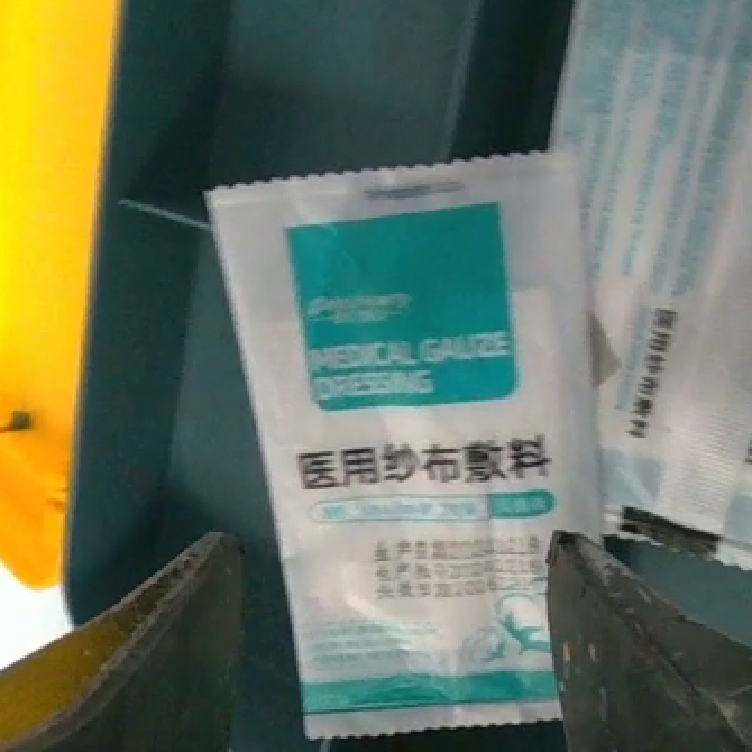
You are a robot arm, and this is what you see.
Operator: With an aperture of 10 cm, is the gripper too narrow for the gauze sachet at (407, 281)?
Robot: No
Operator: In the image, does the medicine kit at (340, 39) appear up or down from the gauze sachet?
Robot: Up
